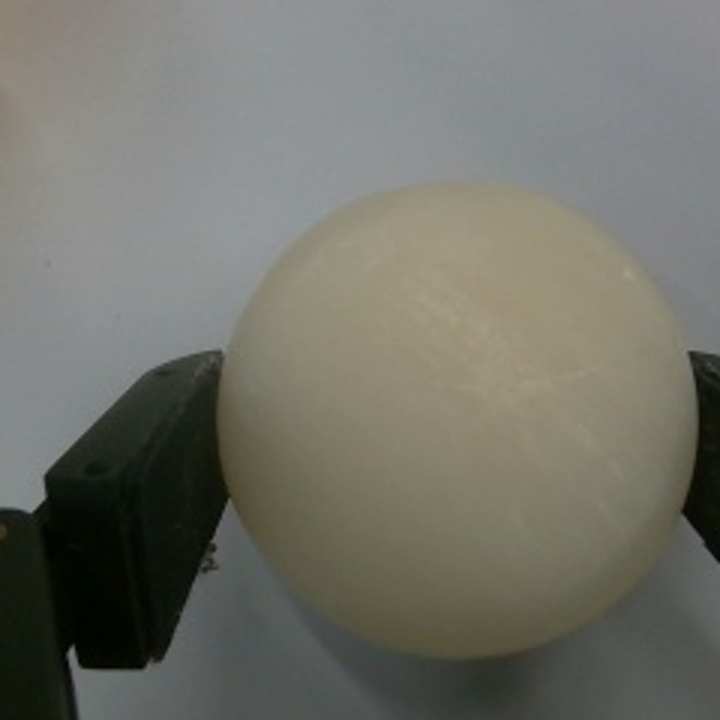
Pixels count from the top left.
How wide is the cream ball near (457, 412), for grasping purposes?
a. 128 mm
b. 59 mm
b

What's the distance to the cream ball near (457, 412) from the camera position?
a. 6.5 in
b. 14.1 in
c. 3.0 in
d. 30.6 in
c

